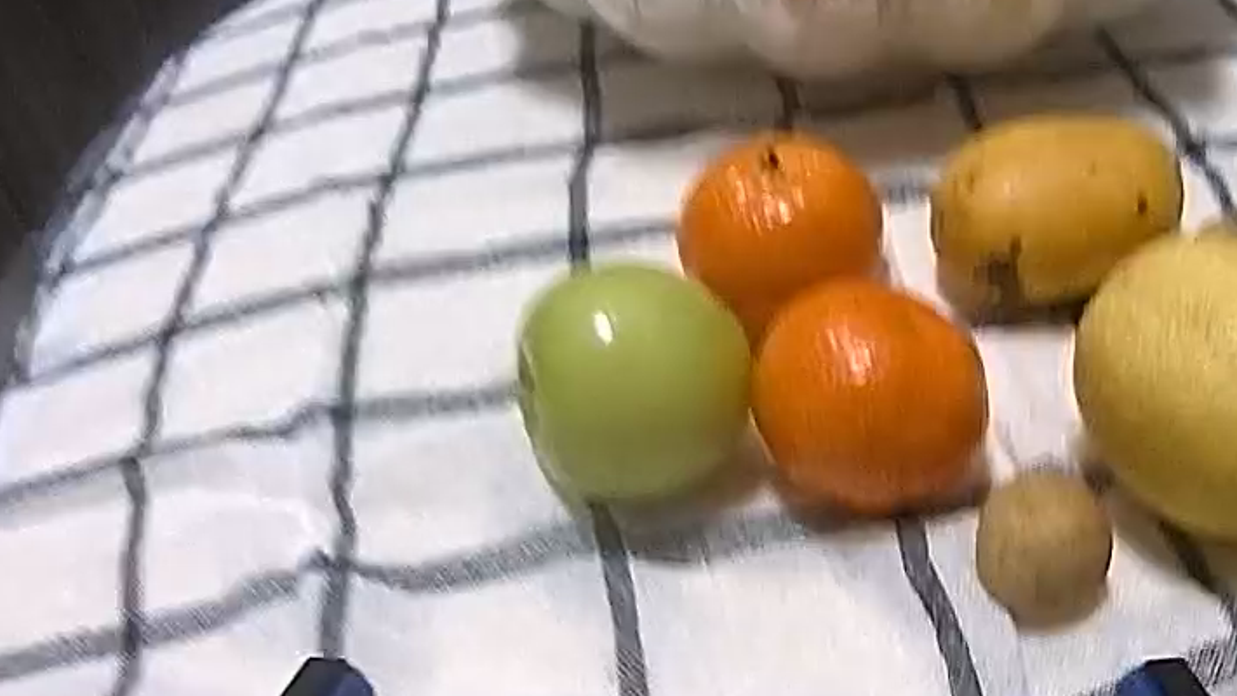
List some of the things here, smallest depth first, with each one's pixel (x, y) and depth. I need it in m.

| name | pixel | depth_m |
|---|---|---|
| small brown longan | [1044, 542] | 0.183 |
| green apple | [634, 380] | 0.194 |
| yellow mango | [1036, 211] | 0.234 |

